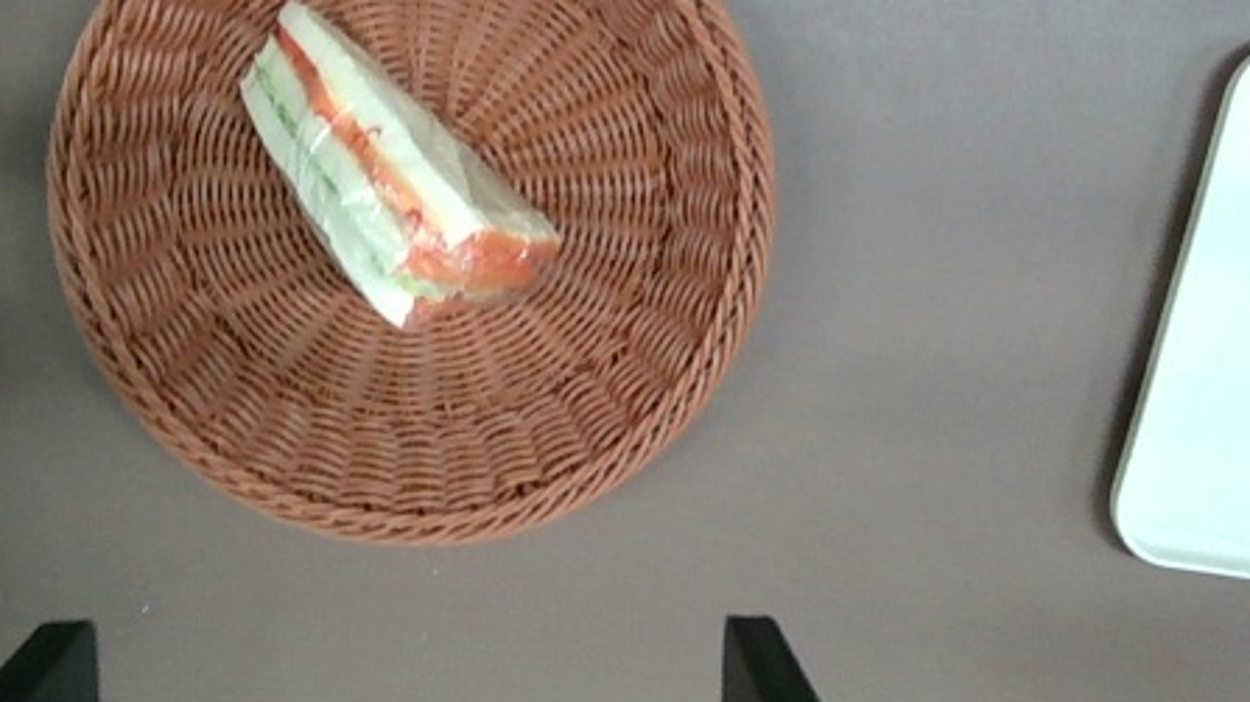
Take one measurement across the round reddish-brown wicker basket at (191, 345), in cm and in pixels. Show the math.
Physical size ≈ 29.2 cm
Edge pixels: (51, 188), (773, 188)
Size in pixels = 773 − 51 = 722 px
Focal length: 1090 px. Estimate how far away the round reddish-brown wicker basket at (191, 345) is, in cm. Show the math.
Depth = focal length × physical size / size in pixels = 1090 × 29.2 / 722 = 44.1 cm
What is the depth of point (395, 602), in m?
0.523
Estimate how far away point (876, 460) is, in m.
0.530
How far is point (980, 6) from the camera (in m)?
0.501
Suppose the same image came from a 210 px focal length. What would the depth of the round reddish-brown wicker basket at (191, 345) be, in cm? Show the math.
Depth = focal length × physical size / size in pixels = 210 × 29.2 / 722 = 8.5 cm
